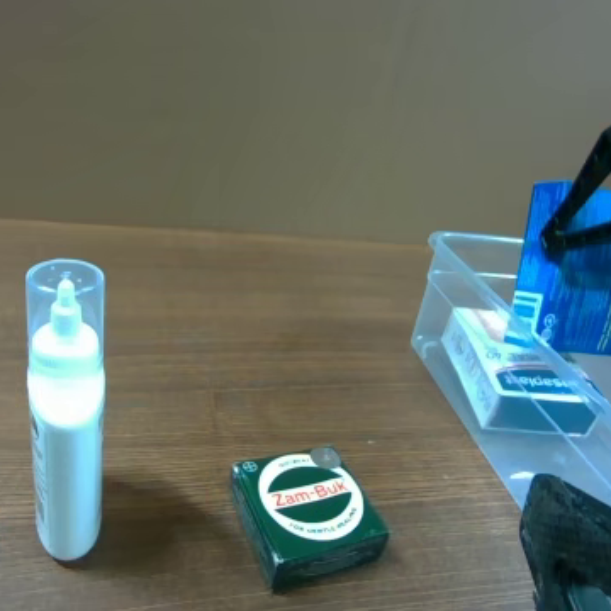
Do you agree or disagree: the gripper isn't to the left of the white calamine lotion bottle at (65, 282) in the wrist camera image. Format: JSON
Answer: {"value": "agree"}
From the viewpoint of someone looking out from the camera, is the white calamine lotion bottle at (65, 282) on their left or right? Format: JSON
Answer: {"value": "left"}
